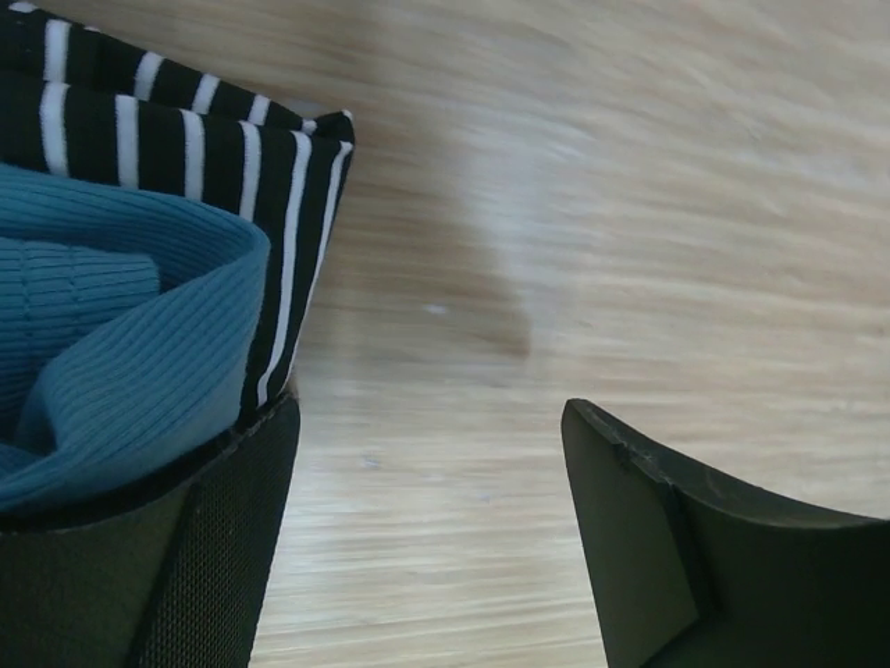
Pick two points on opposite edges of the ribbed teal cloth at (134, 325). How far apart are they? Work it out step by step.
Real size: about 4.9 cm
Endpoints: (134, 191), (134, 479)
Size in pixels = 479 - 191 = 288 px
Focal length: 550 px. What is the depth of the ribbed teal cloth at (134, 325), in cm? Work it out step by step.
Depth = focal length * real size / size in pixels = 550 * 4.9 / 288 = 9.4 cm
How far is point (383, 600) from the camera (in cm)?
20.6
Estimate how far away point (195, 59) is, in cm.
10.6
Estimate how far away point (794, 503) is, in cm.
7.1
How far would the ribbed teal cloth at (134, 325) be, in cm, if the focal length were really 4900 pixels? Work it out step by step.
Depth = focal length * real size / size in pixels = 4900 * 4.9 / 288 = 83.4 cm
